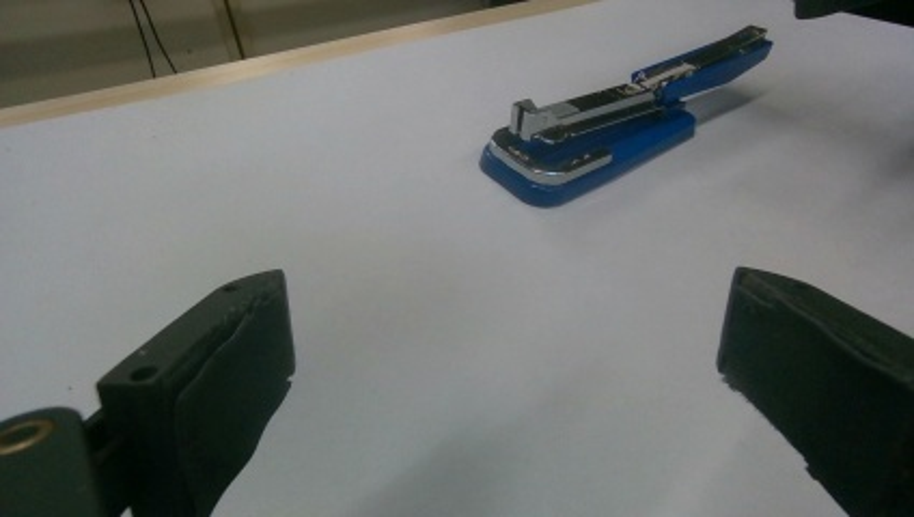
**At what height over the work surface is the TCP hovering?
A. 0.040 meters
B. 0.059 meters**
B

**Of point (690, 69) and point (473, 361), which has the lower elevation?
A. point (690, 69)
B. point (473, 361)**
B

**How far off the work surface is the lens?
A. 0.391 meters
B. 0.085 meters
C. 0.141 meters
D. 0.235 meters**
C

